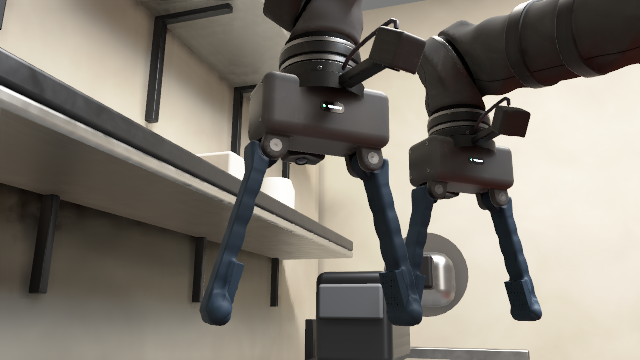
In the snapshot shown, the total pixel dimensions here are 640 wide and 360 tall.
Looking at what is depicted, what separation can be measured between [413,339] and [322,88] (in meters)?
2.638

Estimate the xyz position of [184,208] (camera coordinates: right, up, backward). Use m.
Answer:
(-0.344, -0.072, -1.331)

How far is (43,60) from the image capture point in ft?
3.995

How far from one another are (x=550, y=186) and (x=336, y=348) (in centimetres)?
179.4

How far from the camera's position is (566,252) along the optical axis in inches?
105.39

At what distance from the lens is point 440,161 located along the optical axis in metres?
0.496

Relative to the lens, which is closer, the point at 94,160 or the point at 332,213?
the point at 94,160

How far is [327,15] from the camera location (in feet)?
1.254

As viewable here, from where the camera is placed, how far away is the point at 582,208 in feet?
8.872

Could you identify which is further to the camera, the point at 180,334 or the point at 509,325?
the point at 509,325

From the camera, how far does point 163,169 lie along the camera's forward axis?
3.359 ft

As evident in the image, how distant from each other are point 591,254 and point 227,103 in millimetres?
1940

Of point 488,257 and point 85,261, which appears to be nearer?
point 85,261

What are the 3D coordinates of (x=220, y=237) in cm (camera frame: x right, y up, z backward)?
(-34.4, -19.9, -181.5)

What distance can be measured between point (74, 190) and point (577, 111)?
8.479 feet

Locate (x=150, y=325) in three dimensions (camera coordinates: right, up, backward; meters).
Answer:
(-0.494, -0.424, -1.530)

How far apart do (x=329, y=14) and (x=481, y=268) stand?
102.89 inches

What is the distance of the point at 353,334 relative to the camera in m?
1.489

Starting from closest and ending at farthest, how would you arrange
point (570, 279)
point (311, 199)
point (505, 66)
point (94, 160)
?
point (505, 66) → point (94, 160) → point (570, 279) → point (311, 199)

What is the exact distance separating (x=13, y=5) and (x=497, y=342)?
2.502 metres

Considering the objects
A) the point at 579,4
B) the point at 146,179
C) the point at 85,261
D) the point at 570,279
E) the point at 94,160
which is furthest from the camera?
the point at 570,279

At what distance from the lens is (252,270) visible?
2.212 m

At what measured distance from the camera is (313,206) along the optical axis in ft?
10.031
